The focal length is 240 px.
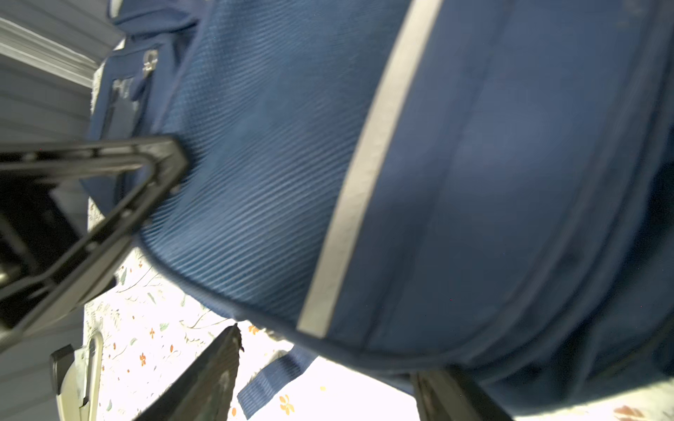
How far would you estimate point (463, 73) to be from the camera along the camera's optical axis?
2.44 inches

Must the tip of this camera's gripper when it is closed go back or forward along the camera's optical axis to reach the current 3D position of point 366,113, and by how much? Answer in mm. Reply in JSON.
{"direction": "back", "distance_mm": 26}

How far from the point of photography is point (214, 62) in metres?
0.10

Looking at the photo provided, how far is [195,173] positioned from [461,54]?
0.342 ft

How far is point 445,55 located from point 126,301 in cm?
52.9

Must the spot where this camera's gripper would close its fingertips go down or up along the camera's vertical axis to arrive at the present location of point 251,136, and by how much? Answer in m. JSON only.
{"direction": "up", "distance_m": 0.074}

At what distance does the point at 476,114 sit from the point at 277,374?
259 mm

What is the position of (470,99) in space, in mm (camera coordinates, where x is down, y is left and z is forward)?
(-25, -37, 61)

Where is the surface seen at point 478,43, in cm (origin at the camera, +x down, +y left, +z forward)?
(-4.0, -4.0, 6.2)

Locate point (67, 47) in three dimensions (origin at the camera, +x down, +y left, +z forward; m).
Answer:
(-0.341, 0.596, 0.546)

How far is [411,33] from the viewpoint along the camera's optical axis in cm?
6.5

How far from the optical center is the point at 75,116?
1.885 feet

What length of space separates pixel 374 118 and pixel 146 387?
479 millimetres

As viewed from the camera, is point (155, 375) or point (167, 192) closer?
point (167, 192)

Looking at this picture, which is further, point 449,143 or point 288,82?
point 288,82

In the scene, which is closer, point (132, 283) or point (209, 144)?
point (209, 144)

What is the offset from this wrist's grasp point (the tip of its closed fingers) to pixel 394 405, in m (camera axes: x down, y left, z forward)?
(0.092, -0.053, 0.084)

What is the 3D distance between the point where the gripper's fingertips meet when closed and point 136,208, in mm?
90

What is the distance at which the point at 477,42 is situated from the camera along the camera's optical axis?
62 mm

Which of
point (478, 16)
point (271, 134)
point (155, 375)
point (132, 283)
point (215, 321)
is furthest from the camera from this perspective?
point (132, 283)

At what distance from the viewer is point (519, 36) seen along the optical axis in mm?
61

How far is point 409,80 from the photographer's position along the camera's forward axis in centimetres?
6.5

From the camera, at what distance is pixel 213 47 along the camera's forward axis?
0.339 feet

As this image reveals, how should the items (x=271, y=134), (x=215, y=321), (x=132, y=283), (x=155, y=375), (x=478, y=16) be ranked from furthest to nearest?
(x=132, y=283) → (x=155, y=375) → (x=215, y=321) → (x=271, y=134) → (x=478, y=16)

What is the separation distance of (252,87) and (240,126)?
0.02 m

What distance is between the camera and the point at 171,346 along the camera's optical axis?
32.5 cm

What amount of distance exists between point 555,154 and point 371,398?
203mm
